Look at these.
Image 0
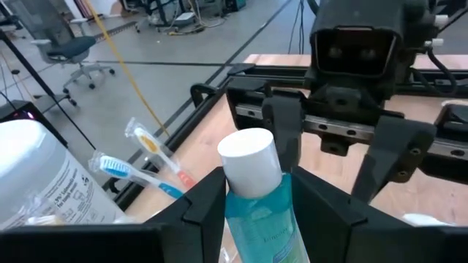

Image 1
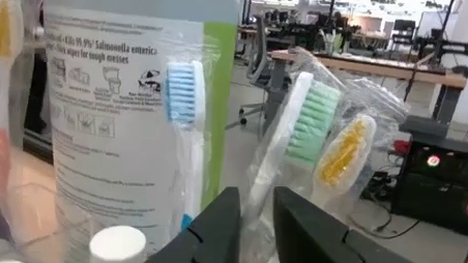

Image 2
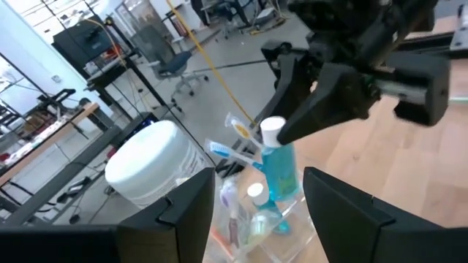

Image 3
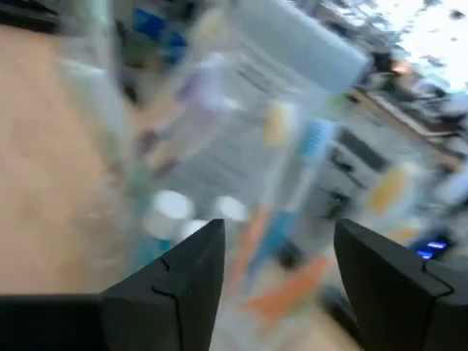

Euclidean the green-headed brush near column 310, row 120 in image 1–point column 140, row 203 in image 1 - 0.11 m
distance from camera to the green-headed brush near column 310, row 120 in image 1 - 0.11 m
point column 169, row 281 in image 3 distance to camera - 0.06 m
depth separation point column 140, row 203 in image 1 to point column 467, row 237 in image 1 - 1.71 m
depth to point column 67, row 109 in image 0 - 2.68 m
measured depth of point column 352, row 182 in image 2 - 0.35 m
